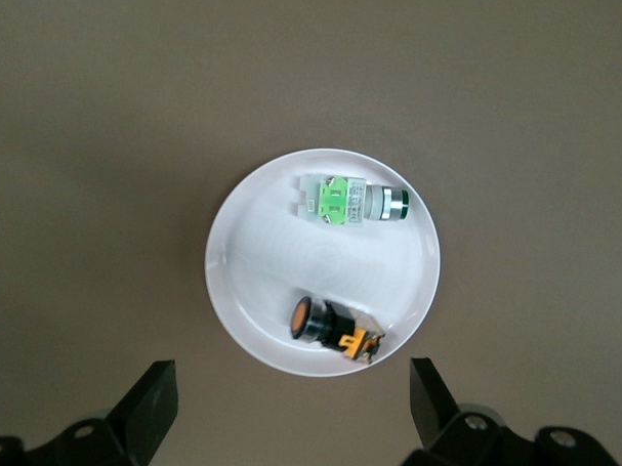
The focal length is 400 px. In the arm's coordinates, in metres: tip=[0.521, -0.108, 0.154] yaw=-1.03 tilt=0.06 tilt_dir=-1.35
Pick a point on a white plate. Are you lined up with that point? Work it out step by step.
White plate: pixel (270, 258)
Going straight down, the gripper lands at: (293, 267)
Gap right in the picture ≈ -0.018 m
Gap up in the picture ≈ 0.009 m
Picture right, in the arm's axes = (cos(yaw), sin(yaw)) = (cos(-1.03), sin(-1.03)) = (0.515, -0.857)
Picture up, in the arm's axes = (-sin(yaw), cos(yaw)) = (0.857, 0.515)
Move = gap right * picture right + gap up * picture up = -0.018 * (0.515, -0.857) + 0.009 * (0.857, 0.515) = (-0.002, 0.020) m
Goal = tip + move = (0.521, -0.108) + (-0.002, 0.020) = (0.519, -0.088) m
Length of the move = sqrt((-0.002)^2 + 0.020^2) = 0.02010 m
Lined up (within 0.02 m)? 0.02010 >= 0.02, so no
